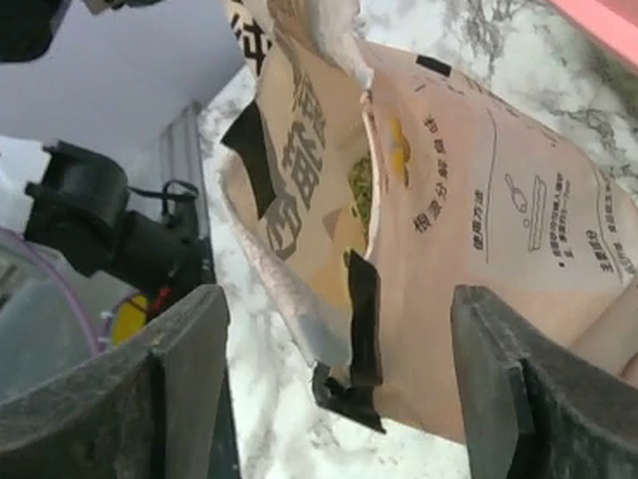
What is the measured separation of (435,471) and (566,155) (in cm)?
18.6

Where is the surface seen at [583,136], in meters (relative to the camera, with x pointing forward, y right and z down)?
(0.366, 0.147, -0.057)

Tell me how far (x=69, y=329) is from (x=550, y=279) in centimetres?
68.4

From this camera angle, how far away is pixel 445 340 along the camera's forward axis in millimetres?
169

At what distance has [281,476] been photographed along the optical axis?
16.33 inches

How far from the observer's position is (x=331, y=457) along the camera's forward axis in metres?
0.39

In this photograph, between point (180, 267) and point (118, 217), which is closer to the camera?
point (118, 217)

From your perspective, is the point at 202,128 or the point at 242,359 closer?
the point at 242,359

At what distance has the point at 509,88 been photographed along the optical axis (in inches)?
17.00

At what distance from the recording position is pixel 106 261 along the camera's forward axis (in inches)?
23.26

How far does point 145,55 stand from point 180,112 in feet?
0.28

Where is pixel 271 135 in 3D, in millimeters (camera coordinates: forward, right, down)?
(171, -12, -26)

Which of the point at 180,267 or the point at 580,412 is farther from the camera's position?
the point at 180,267

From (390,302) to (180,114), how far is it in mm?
772

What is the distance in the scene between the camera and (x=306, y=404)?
430 mm

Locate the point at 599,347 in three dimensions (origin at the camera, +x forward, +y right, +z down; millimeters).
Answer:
(214, 91, 35)

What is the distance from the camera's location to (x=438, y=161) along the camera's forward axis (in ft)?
0.58

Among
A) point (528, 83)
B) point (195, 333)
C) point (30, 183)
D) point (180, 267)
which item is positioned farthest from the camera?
point (180, 267)

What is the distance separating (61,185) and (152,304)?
14.5cm

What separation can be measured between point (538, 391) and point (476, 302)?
0.04m

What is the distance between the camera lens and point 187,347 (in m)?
0.12

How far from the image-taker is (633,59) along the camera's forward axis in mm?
255

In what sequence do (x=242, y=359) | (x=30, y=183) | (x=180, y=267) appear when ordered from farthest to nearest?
(x=180, y=267) → (x=30, y=183) → (x=242, y=359)
